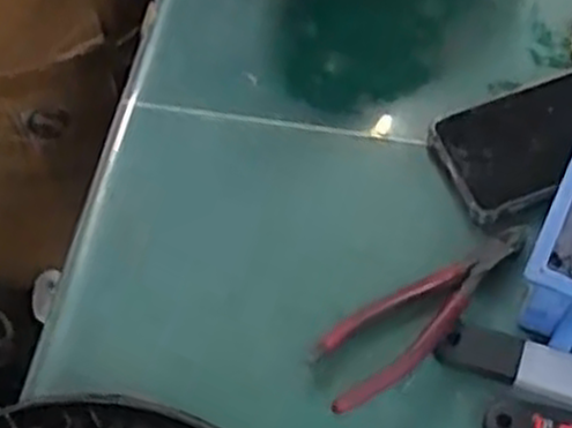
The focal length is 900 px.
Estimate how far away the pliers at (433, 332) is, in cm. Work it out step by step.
Edges: (315, 359), (523, 228)
True size across the line of sight ≈ 13.8 cm
Size in pixels = √((523 - 315)² + (359 - 228)²) = 246 px
Distance = focal length · true size / size in pixels = 900 · 13.8 / 246 = 50.5 cm
